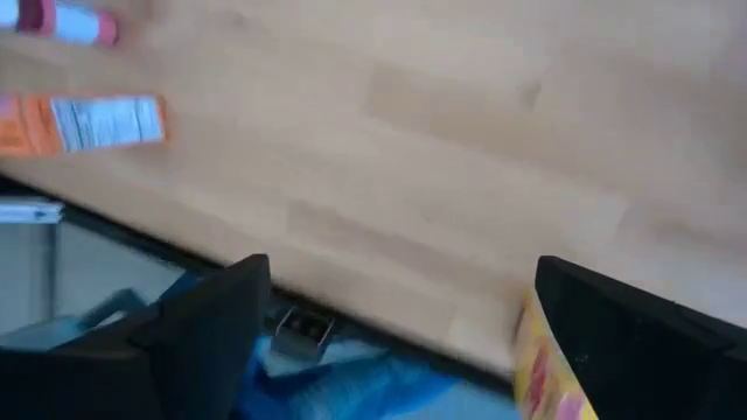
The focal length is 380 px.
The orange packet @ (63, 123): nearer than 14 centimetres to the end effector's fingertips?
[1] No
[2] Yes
1
